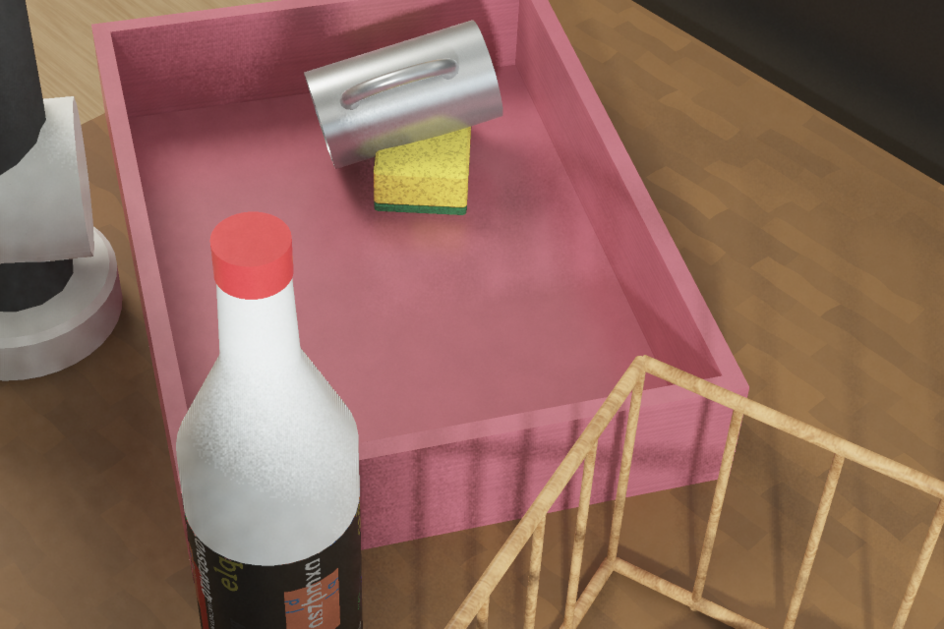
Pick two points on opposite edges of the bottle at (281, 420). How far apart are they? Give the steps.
Physical span ≈ 7.1 cm
Edges: (181, 423), (353, 419)
Span in the image = √((353 − 181)² + (423 − 419)²) = 172 px
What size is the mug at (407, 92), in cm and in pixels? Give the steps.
Physical span ≈ 11.4 cm
Edges: (318, 121), (492, 66)
Span in the image = √((492 − 318)² + (121 − 66)²) = 182 px
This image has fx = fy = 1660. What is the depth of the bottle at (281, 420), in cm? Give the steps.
Distance from the camera = focal length × physical span / span in the image = 1660 × 7.1 / 172 = 68.5 cm
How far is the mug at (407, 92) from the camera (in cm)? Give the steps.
Distance from the camera = focal length × physical span / span in the image = 1660 × 11.4 / 182 = 104.0 cm
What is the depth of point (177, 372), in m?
0.872
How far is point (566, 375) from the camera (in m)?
0.978
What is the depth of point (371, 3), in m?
1.118
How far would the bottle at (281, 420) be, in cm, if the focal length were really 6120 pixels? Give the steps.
Distance from the camera = focal length × physical span / span in the image = 6120 × 7.1 / 172 = 252.6 cm
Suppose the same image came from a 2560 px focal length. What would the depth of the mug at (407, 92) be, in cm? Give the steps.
Distance from the camera = focal length × physical span / span in the image = 2560 × 11.4 / 182 = 160.4 cm
